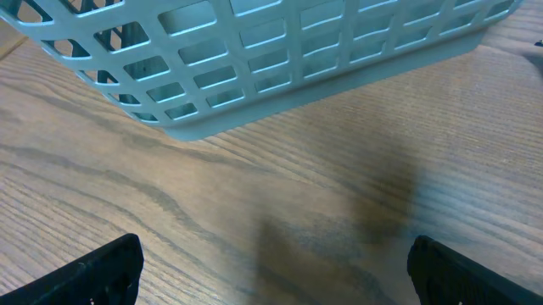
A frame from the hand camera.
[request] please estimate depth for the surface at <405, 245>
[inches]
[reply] 7.0 inches
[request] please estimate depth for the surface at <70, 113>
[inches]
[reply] 11.5 inches
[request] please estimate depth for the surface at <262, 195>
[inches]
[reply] 8.3 inches
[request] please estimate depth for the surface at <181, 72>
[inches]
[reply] 6.3 inches
